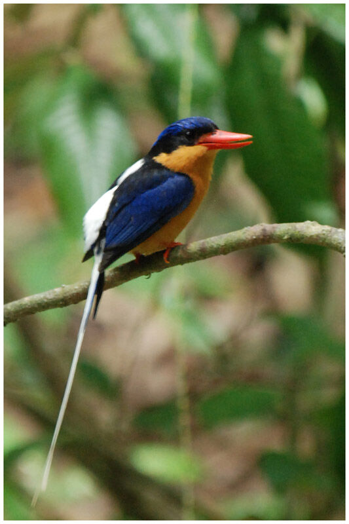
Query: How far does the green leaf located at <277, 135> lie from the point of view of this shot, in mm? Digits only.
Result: 646
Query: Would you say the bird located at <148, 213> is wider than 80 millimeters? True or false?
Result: false
